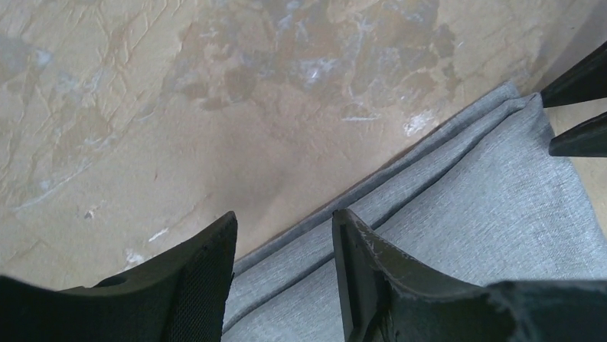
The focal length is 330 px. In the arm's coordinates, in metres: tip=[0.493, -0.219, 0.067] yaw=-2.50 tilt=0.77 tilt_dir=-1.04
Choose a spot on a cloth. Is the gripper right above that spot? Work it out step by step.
Cloth: pixel (479, 204)
Spot straight below the gripper: (284, 197)
Offset right in the picture: about 0.122 m
Offset up in the picture: about -0.006 m
Picture right, in the arm's axes = (cos(yaw), sin(yaw)) = (cos(-2.50), sin(-2.50)) = (-0.801, -0.598)
Picture up, in the arm's axes = (-sin(yaw), cos(yaw)) = (0.598, -0.801)
Move = offset right * picture right + offset up * picture up = 0.122 * (-0.801, -0.598) + (-0.006) * (0.598, -0.801) = (-0.101, -0.068) m
New position = tip + move = (0.493, -0.219) + (-0.101, -0.068) = (0.392, -0.287) m
Distance to move = sqrt((-0.101)^2 + (-0.068)^2) = 0.122 m
Lined up (within 0.02 m)? 0.122 >= 0.02, so no
